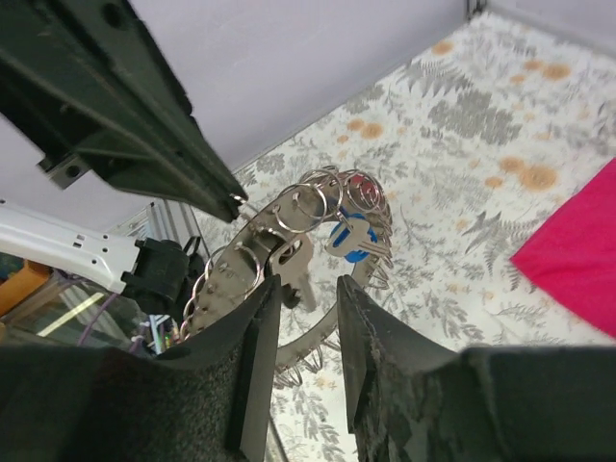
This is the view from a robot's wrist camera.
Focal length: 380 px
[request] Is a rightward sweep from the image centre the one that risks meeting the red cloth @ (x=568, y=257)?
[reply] yes
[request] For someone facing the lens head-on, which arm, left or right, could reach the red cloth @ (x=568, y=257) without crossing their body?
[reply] left
